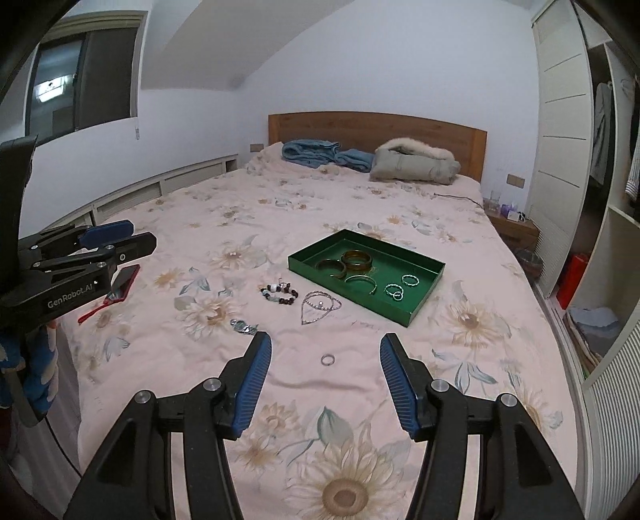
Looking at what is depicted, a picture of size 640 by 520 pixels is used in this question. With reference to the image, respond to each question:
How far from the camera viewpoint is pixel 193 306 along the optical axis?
43.2cm

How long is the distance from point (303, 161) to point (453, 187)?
3.423 feet

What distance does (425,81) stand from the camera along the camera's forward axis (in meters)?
1.357

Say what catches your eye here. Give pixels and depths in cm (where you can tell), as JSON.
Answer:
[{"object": "beaded bracelet", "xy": [279, 294]}, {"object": "single ring", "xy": [327, 359]}, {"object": "silver chain", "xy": [320, 305]}, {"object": "wristwatch", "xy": [243, 327], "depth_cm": 40.3}, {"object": "green tray", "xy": [361, 300], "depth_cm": 45.6}, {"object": "red phone", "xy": [124, 282], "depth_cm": 49.3}]

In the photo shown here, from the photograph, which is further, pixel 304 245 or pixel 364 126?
pixel 364 126

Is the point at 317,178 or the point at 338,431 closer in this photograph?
the point at 338,431

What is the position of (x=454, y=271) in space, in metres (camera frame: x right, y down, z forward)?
(0.322, -0.003, 0.561)

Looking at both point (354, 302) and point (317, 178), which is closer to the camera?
point (354, 302)

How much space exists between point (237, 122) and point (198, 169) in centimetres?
68.3

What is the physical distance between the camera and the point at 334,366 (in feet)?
1.124

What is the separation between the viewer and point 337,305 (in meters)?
0.459

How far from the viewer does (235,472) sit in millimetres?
201

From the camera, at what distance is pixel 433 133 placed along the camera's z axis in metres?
1.520

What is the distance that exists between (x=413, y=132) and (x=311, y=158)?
32.11 inches

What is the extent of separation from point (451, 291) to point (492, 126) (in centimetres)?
174.7

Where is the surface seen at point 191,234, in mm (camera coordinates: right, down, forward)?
(-453, -129, 733)

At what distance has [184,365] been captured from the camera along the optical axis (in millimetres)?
324

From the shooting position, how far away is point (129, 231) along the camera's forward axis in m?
0.176
